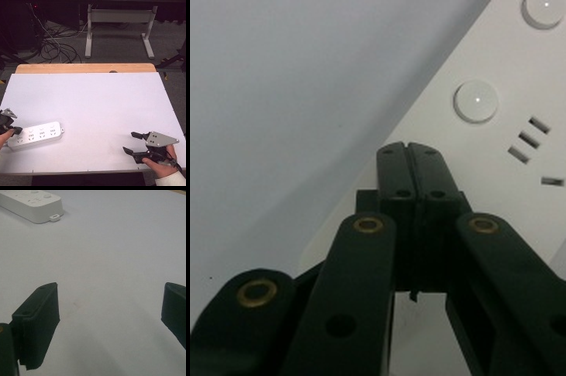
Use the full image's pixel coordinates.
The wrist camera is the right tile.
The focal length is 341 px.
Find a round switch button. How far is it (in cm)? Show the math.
Pixel: (474, 102)
Endpoints: (454, 102), (498, 102)
Apparent size = 498 - 454 = 44 px
True size ~ 1.5 cm
Depth = focal length * true size / apparent size = 341 * 1.5 / 44 = 11.6 cm
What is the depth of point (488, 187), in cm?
11.3
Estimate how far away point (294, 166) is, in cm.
14.5
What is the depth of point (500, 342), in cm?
5.8
